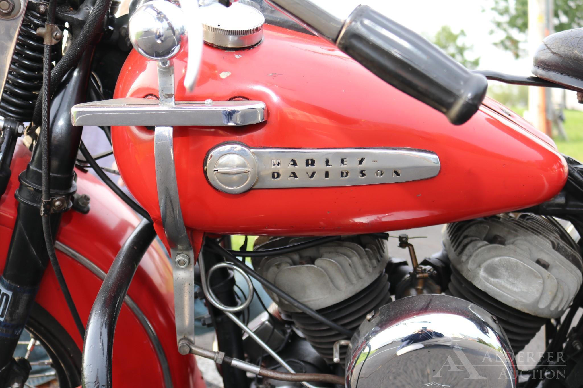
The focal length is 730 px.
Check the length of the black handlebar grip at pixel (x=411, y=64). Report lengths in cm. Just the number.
14.2
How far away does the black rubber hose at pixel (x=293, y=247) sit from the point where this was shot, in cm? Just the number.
88.0
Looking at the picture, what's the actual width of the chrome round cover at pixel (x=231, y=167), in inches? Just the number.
2.2
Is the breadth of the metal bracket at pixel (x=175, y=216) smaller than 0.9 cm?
nope
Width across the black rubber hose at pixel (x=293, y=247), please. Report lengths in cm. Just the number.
0.7
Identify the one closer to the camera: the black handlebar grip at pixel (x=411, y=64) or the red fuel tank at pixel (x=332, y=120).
black handlebar grip
